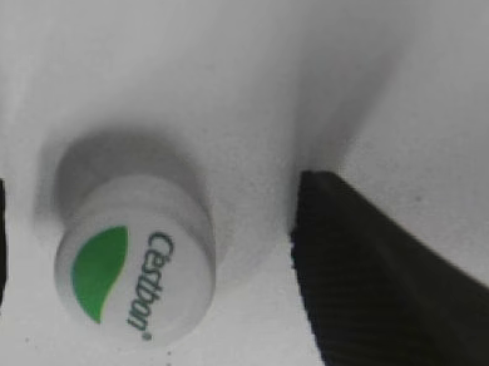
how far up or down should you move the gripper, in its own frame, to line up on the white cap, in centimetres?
Roughly 0.1 centimeters down.

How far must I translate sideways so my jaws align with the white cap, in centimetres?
Around 0.3 centimeters to the left.

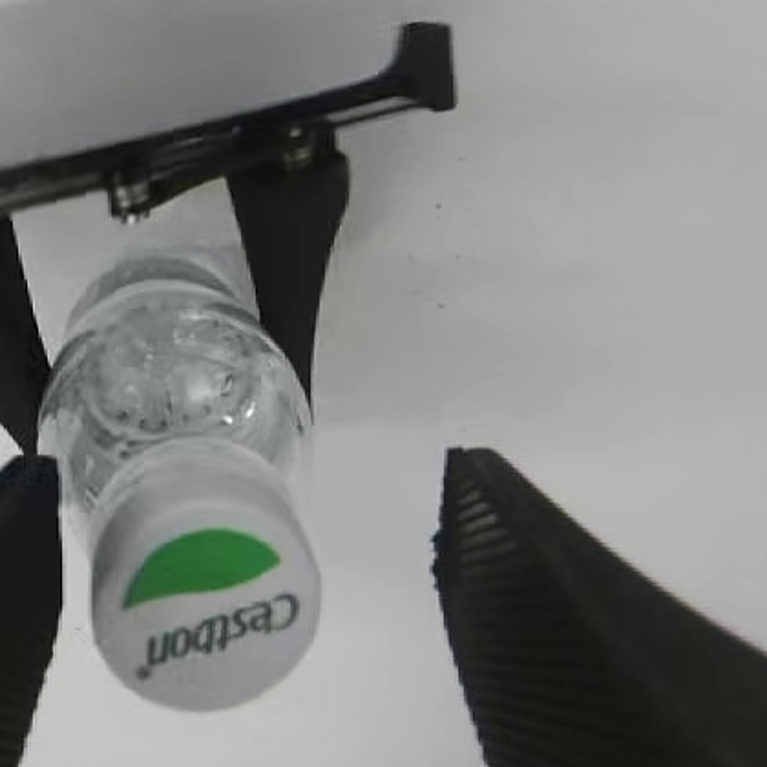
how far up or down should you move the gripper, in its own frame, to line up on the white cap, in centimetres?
Roughly 0.4 centimeters down.

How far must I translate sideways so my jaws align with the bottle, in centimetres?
Around 1.4 centimeters to the left.

